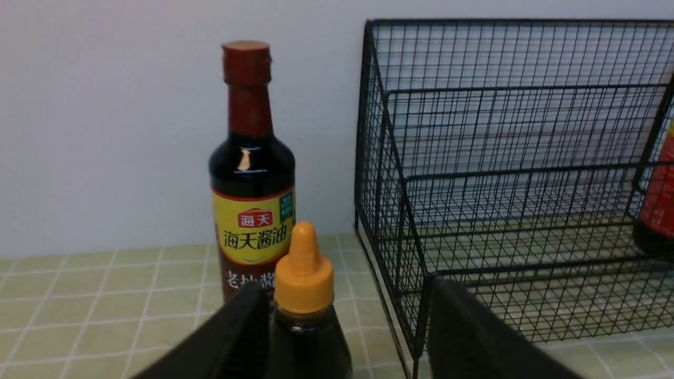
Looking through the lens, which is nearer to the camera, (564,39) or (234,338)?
(234,338)

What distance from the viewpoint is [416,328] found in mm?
340

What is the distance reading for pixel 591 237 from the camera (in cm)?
55.8

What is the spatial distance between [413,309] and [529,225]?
0.277 metres

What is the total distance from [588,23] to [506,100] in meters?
0.107

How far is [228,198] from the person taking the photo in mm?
324

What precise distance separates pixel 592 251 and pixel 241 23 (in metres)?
0.442

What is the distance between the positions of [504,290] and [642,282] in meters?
0.151

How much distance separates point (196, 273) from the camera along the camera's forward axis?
1.568 ft

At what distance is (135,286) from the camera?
458mm

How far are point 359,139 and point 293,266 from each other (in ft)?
0.901

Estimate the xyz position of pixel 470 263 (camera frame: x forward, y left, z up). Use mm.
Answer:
(506, -140, -73)

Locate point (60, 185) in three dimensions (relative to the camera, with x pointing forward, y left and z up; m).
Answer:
(0.472, 0.274, 0.010)

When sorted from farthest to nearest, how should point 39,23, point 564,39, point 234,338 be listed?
point 564,39, point 39,23, point 234,338

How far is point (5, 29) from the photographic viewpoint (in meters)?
0.401

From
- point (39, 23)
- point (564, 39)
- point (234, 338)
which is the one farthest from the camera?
point (564, 39)

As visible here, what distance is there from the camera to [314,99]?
47.5 centimetres

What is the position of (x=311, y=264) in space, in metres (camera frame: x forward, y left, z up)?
(0.239, 0.014, -0.035)

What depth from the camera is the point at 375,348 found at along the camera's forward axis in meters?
0.400

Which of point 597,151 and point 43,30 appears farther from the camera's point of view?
point 597,151

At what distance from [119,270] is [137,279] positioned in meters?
0.026

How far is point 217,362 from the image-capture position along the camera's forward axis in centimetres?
7.8

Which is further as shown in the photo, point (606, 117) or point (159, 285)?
point (606, 117)
